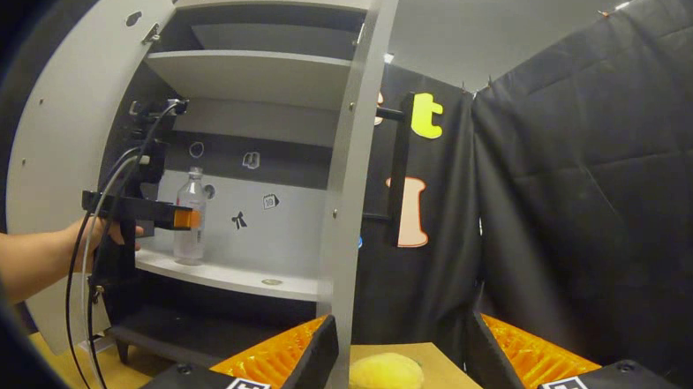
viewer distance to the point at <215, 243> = 67.6 cm
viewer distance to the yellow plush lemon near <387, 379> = 50.8 cm
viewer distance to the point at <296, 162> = 70.5 cm
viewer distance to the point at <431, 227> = 106.3 cm
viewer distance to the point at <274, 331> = 60.8 cm
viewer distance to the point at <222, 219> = 68.2 cm
